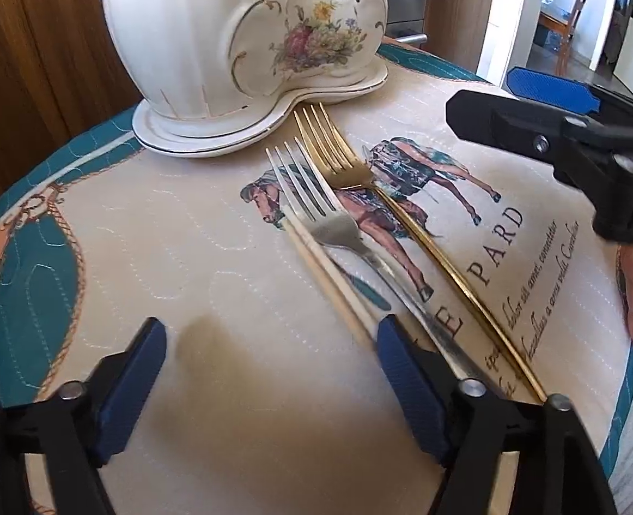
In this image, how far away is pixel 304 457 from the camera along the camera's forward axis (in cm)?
10.4

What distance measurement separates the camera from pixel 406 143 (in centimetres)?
20.1

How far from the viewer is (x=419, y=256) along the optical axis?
0.504 feet

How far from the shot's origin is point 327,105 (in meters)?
0.218

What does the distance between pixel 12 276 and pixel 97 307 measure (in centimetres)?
6.5

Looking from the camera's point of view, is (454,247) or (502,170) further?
(502,170)

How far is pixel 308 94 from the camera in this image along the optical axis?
19.2 centimetres

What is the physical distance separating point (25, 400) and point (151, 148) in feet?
0.478

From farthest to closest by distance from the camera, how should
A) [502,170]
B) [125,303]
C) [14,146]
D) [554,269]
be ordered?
[14,146] > [502,170] > [554,269] > [125,303]

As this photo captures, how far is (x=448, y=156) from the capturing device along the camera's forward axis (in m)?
0.195

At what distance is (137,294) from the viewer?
134mm

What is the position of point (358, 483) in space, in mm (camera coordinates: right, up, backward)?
(18, -80, -99)

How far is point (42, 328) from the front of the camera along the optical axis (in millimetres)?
115

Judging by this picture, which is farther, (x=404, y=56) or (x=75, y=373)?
(x=404, y=56)

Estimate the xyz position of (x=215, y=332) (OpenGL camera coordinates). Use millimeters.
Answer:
(-40, -31, -129)

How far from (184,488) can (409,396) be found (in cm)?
8.4

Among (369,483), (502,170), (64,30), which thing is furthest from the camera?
(64,30)

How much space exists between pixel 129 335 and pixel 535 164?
269 millimetres

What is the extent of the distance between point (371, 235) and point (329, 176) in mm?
44

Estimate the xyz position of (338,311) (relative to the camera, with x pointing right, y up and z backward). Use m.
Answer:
(0.009, -0.022, -0.137)

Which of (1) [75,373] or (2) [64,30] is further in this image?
(2) [64,30]

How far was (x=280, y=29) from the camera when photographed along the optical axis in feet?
0.437

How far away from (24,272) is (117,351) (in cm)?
7.9
